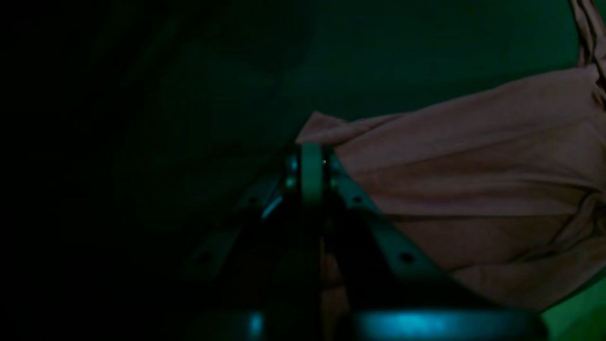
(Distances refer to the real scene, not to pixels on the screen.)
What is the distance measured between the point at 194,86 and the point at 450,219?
0.31m

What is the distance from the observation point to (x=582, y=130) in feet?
1.13

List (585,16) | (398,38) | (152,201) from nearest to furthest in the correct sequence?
(152,201) < (398,38) < (585,16)

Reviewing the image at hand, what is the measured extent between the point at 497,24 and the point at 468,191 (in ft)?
0.67

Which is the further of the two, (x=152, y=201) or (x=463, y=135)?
(x=463, y=135)

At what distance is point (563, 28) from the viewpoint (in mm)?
333

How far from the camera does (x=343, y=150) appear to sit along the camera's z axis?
0.27m

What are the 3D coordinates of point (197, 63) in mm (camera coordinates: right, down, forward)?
(-103, -103, 240)

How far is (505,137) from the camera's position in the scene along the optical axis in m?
0.32

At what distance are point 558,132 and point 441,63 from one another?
0.20 metres

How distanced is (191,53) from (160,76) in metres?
0.04

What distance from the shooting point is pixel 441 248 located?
0.967ft

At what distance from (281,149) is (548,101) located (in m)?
0.36

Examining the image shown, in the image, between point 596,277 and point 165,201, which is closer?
point 165,201

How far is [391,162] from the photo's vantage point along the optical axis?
0.920 ft

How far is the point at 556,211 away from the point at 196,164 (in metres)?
0.44

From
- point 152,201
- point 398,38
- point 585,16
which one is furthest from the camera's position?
point 585,16

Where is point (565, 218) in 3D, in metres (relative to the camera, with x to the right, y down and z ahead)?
(0.339, 0.059, 0.333)

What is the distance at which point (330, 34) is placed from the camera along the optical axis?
0.27m

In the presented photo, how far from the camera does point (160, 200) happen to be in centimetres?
23.2

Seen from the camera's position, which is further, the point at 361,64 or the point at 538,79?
the point at 538,79

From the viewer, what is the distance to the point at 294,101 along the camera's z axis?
0.26 m

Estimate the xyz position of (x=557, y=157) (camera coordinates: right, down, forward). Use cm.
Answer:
(32.8, -2.1, 33.3)
